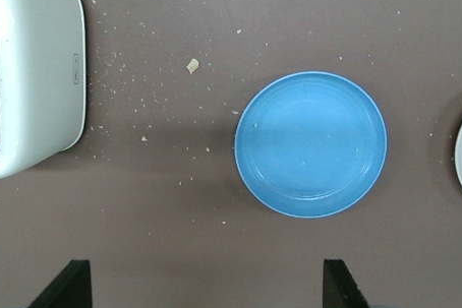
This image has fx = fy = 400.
<question>From the viewpoint of someone looking out from the camera, is the blue plate at (311, 142) on their left or right?</question>
<answer>Right</answer>
<question>If the image were flipped top to bottom before planning, on which side, right or left, would the blue plate at (311, 142) appear?</question>
<answer>Right</answer>
